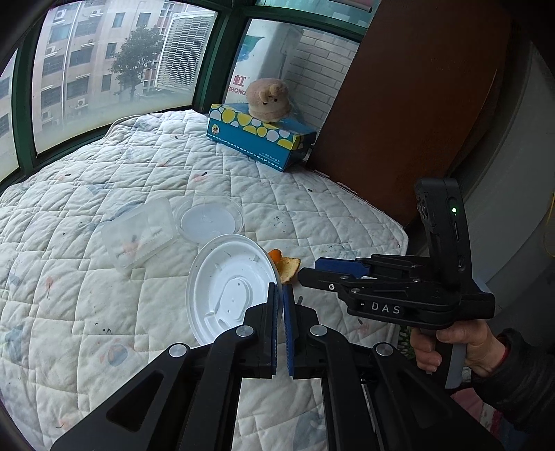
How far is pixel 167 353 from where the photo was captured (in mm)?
61

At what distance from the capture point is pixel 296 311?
94 mm

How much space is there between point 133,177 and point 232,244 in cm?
27.5

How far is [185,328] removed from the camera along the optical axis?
0.582ft

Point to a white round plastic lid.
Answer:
(229, 291)

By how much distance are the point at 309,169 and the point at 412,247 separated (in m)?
0.582

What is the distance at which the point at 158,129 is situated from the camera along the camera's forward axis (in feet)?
1.435

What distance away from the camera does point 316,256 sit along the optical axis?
30.0cm

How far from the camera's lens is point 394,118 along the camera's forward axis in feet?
1.155

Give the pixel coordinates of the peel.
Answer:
(286, 265)

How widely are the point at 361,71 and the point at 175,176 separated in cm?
43.3

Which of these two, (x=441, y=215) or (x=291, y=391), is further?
(x=291, y=391)

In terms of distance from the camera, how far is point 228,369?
0.184 ft

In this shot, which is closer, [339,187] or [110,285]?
[110,285]

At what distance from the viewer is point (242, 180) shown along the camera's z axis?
0.376m

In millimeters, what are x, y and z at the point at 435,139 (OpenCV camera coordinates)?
(338, -205, 327)

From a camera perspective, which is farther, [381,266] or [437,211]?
[381,266]

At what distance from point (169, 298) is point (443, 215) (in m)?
0.248

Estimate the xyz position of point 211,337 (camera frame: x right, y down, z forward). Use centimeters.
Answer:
(-5.3, 8.2, 15.3)
